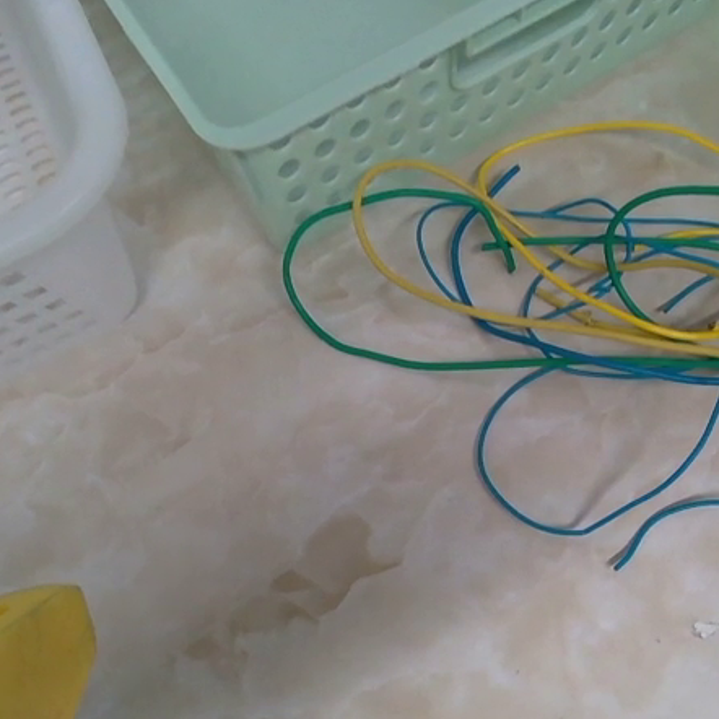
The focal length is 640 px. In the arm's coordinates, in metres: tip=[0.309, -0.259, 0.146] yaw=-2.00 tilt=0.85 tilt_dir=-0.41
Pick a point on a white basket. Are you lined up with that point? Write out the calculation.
White basket: at (7, 319)
Where the gripper would land, going straight down: (415, 641)
Error right in the picture ≈ -0.134 m
Error up in the picture ≈ 0.097 m
Picture right, in the arm's axes = (cos(yaw), sin(yaw)) = (cos(-2.00), sin(-2.00)) = (-0.416, -0.909)
Picture up, in the arm's axes = (-sin(yaw), cos(yaw)) = (0.909, -0.416)
Move = error right × picture right + error up × picture up = -0.134 × (-0.416, -0.909) + 0.097 × (0.909, -0.416) = (0.144, 0.081) m
Goal = tip + move = (0.309, -0.259) + (0.144, 0.081) = (0.453, -0.178) m
Length of the move = √(0.144² + 0.081²) = 0.165 m
Lined up (within 0.02 m)? 0.165 ≥ 0.02, so no
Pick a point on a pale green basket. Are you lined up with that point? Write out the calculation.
Pale green basket: at (430, 140)
Where the gripper would land, going straight down: (415, 641)
Error right in the picture ≈ 0.008 m
Error up in the picture ≈ 0.194 m
Picture right, in the arm's axes = (cos(yaw), sin(yaw)) = (cos(-2.00), sin(-2.00)) = (-0.416, -0.909)
Picture up, in the arm's axes = (-sin(yaw), cos(yaw)) = (0.909, -0.416)
Move = error right × picture right + error up × picture up = 0.008 × (-0.416, -0.909) + 0.194 × (0.909, -0.416) = (0.173, -0.088) m
Goal = tip + move = (0.309, -0.259) + (0.173, -0.088) = (0.482, -0.347) m
Length of the move = √(0.173² + (-0.088)²) = 0.194 m
Lined up (within 0.02 m)? 0.194 ≥ 0.02, so no
